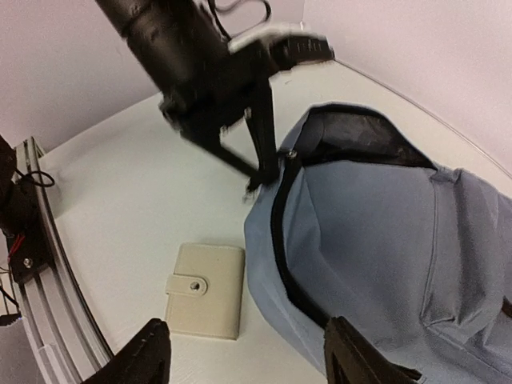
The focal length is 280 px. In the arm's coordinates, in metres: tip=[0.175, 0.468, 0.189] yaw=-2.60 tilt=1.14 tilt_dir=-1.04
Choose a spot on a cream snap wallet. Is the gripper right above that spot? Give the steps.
Cream snap wallet: pixel (203, 290)
Spot straight below the gripper: (251, 362)
Gap right in the image ≈ -0.049 m
Gap up in the image ≈ 0.073 m
Image right, in the arm's axes = (cos(yaw), sin(yaw)) = (cos(-2.60), sin(-2.60)) = (-0.857, -0.516)
Image up, in the arm's axes = (-sin(yaw), cos(yaw)) = (0.516, -0.857)
Move = gap right × image right + gap up × image up = -0.049 × (-0.857, -0.516) + 0.073 × (0.516, -0.857) = (0.080, -0.037) m
Goal = tip + move = (0.175, 0.468) + (0.080, -0.037) = (0.255, 0.431) m
Distance to move = √(0.080² + (-0.037)²) = 0.088 m
Lined up (within 0.02 m)? 0.088 ≥ 0.02, so no
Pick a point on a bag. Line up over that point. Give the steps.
Bag: pixel (385, 239)
Spot straight below the gripper: (251, 362)
Gap right in the image ≈ 0.153 m
Gap up in the image ≈ 0.118 m
Image right, in the arm's axes = (cos(yaw), sin(yaw)) = (cos(-2.60), sin(-2.60)) = (-0.857, -0.516)
Image up, in the arm's axes = (-sin(yaw), cos(yaw)) = (0.516, -0.857)
Move = gap right × image right + gap up × image up = 0.153 × (-0.857, -0.516) + 0.118 × (0.516, -0.857) = (-0.070, -0.180) m
Goal = tip + move = (0.175, 0.468) + (-0.070, -0.180) = (0.105, 0.288) m
Distance to move = √((-0.070)² + (-0.180)²) = 0.193 m
Lined up to begin with (within 0.02 m)? 0.193 ≥ 0.02, so no
